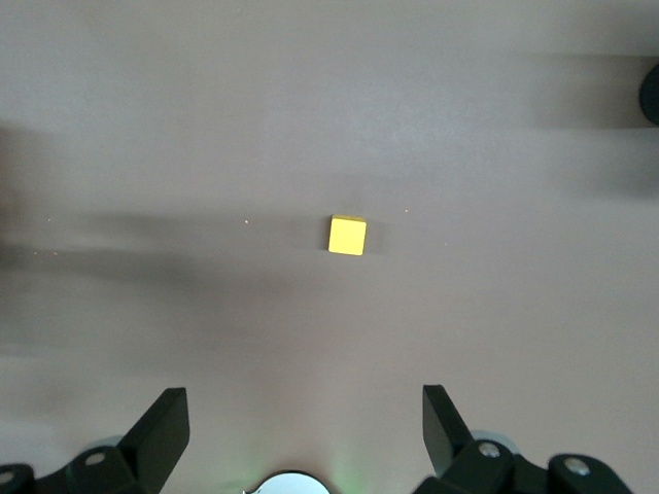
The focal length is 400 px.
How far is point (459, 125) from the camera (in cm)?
57.5
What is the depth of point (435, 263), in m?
0.62
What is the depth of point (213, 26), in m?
0.55
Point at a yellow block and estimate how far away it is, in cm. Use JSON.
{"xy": [348, 231], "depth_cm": 56.4}
